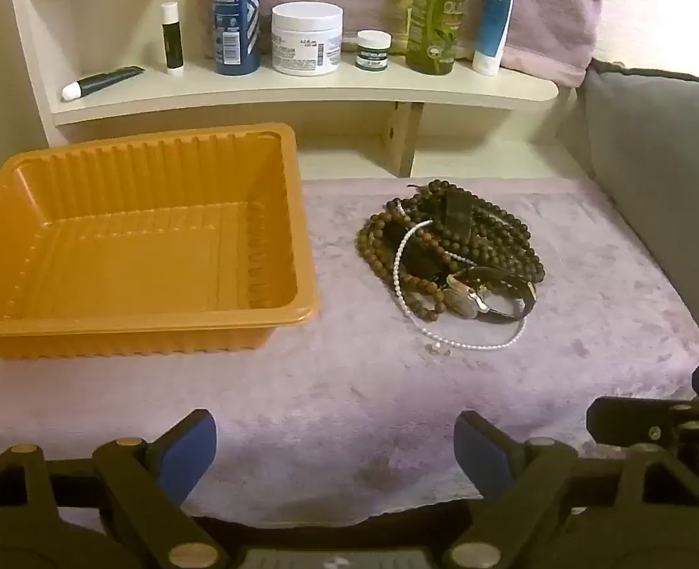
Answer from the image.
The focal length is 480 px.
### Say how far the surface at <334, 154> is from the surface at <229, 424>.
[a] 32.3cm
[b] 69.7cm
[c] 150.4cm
[a] 32.3cm

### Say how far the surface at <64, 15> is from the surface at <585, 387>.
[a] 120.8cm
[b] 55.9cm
[b] 55.9cm

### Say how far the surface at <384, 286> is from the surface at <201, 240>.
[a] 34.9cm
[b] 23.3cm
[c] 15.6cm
[c] 15.6cm

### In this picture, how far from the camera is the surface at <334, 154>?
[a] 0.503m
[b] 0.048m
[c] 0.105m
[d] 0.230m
[a] 0.503m

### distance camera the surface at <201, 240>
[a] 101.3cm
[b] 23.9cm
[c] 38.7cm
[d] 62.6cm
[c] 38.7cm

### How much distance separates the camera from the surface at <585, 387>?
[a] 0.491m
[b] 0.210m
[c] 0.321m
[c] 0.321m

